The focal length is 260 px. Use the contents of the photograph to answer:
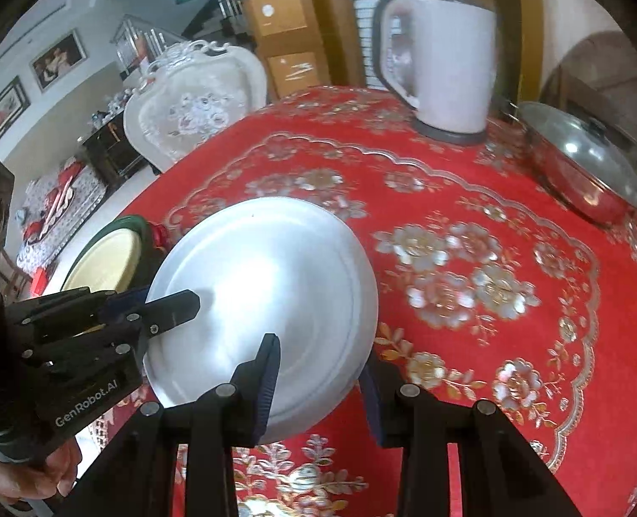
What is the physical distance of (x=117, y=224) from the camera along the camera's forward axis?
0.237 m

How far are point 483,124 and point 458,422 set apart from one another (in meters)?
0.433

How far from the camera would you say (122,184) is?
246.9cm

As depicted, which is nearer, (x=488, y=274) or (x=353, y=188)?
(x=488, y=274)

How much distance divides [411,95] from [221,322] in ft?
1.333

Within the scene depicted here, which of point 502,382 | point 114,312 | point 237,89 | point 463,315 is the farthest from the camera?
point 237,89

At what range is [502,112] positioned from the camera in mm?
267

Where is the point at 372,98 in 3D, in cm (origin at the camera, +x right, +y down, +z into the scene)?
(12.0, -35.8, 49.7)

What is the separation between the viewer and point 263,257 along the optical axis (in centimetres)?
15.9

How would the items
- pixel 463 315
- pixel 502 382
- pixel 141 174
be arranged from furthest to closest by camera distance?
pixel 141 174, pixel 463 315, pixel 502 382

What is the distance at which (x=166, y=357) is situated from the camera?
122 millimetres

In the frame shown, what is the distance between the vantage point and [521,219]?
235 millimetres

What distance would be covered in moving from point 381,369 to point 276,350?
0.152 feet

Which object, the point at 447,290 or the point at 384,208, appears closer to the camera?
the point at 447,290

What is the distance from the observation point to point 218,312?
0.153 metres

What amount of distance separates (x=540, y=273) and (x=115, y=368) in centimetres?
32.4

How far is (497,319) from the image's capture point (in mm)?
179

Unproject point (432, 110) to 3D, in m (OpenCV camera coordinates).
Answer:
(0.174, -0.230, 0.328)

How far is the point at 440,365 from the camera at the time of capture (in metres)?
0.169

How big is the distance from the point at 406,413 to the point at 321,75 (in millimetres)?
1161

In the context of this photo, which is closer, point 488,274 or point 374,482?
point 374,482

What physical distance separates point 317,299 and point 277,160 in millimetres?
300

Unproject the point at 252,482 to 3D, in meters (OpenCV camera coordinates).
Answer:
(-0.049, 0.164, 0.136)
